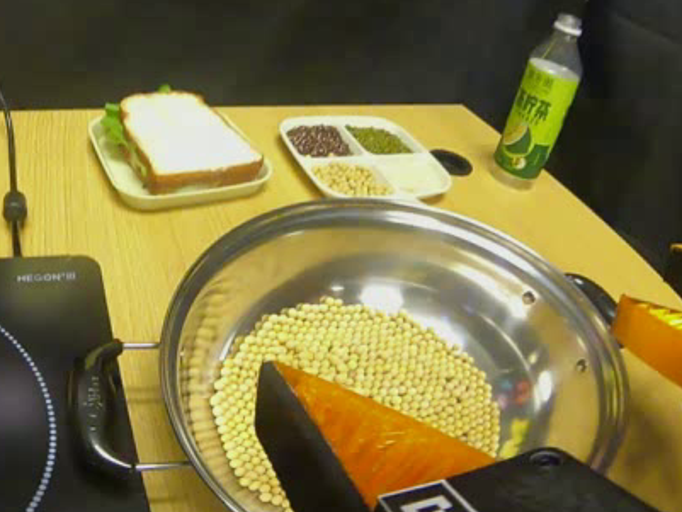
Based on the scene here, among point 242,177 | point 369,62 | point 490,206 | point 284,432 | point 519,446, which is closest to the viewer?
point 284,432

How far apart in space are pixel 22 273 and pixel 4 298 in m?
0.02

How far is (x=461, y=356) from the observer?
1.130ft

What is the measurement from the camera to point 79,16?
0.50 m

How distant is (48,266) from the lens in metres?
0.28

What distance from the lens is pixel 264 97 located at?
0.70 meters

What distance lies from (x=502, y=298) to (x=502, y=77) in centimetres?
64.5

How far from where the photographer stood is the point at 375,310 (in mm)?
353

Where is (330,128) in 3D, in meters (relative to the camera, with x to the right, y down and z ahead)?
(-0.008, -0.150, 0.561)

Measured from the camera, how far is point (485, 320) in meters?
0.36

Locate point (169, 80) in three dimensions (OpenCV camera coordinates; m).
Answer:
(-0.206, -0.245, 0.612)

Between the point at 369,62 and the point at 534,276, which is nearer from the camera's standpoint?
the point at 534,276

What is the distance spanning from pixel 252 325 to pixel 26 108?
18.14 inches

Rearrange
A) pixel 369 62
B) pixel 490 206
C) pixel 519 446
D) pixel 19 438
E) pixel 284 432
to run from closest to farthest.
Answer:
pixel 284 432 → pixel 19 438 → pixel 519 446 → pixel 490 206 → pixel 369 62

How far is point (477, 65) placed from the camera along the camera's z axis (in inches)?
32.53

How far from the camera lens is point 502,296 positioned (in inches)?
14.32

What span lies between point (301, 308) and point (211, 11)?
1.493ft

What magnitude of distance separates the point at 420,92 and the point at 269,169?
17.27 inches

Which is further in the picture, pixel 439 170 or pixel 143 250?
pixel 439 170

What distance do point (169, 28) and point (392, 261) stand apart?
432mm

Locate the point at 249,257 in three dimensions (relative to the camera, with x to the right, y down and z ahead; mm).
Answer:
(-51, 1, 305)

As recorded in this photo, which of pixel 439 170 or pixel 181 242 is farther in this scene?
pixel 439 170

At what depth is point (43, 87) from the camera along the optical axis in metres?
0.54
